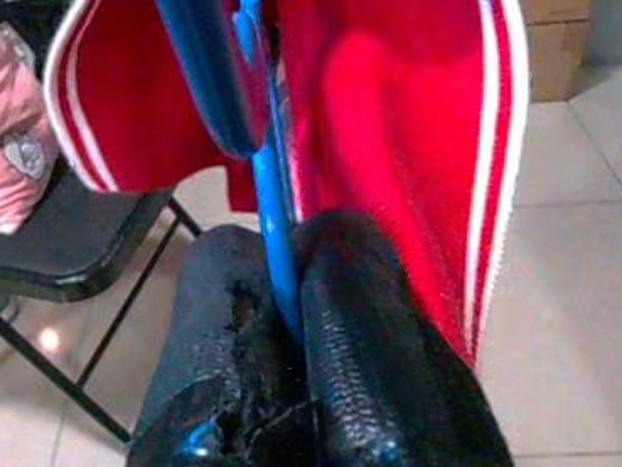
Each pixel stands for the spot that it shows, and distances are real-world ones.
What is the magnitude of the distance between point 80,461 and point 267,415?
1.053 metres

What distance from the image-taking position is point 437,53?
122 millimetres

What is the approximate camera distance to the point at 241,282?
7.8 cm

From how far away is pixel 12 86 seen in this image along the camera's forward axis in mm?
875

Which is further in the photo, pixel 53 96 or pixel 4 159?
pixel 4 159

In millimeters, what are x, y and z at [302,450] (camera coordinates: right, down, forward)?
(-1, 20, 64)

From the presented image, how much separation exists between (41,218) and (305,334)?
2.925ft

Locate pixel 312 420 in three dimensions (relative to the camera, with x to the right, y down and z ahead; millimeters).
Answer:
(0, 17, 64)

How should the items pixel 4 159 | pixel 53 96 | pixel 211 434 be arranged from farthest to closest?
1. pixel 4 159
2. pixel 53 96
3. pixel 211 434

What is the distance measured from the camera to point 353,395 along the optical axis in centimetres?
6.2

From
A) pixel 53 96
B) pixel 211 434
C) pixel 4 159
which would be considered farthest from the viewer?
pixel 4 159

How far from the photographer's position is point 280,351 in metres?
0.071

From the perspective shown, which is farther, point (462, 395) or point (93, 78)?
point (93, 78)

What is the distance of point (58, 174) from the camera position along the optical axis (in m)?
0.943

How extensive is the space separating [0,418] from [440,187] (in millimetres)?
1109

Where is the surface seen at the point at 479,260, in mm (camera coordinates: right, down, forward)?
(26, 4, 110)

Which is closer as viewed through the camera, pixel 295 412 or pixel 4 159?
pixel 295 412

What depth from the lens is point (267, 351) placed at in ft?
0.227

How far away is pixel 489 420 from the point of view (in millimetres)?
65

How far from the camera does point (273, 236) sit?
0.081m

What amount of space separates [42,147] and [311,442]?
929mm

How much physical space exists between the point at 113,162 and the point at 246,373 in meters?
0.097
